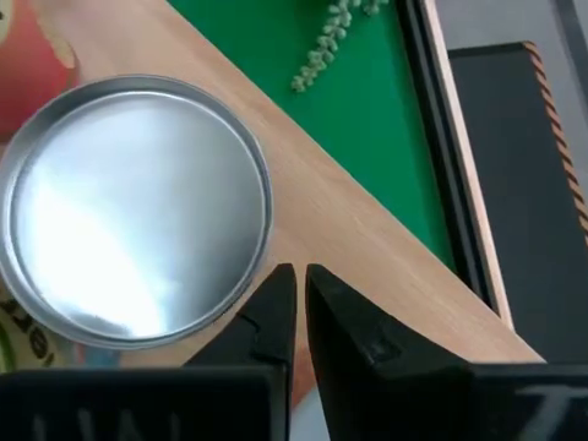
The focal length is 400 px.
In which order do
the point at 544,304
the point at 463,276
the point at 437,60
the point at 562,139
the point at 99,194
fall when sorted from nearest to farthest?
the point at 99,194
the point at 463,276
the point at 437,60
the point at 544,304
the point at 562,139

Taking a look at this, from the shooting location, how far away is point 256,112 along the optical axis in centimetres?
20.7

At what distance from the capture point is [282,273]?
0.324 feet

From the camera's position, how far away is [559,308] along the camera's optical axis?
124.9cm

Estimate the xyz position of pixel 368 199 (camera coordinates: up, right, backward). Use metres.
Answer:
(0.011, 0.037, -0.207)

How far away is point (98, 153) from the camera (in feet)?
0.324

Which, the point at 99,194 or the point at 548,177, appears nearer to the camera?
the point at 99,194

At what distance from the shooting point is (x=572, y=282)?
4.178 feet

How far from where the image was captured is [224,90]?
20.7 cm

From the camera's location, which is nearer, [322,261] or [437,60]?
[322,261]

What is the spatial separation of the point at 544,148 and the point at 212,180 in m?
1.515

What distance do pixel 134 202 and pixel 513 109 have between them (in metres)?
1.515

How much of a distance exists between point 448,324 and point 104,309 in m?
0.165

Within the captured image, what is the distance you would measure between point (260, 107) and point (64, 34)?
108mm

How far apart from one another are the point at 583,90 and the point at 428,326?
5.352ft

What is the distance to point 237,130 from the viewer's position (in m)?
0.106

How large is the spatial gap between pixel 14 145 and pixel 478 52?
1555 mm

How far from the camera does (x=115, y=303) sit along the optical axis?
0.095m

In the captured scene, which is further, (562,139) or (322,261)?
(562,139)

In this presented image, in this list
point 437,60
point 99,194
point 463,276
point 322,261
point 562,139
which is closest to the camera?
point 99,194

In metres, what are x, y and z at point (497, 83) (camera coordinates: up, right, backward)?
(0.456, 0.678, -1.365)

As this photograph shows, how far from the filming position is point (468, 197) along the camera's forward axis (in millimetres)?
361

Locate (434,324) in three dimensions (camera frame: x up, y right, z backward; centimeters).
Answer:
(-5.1, 6.9, -20.0)
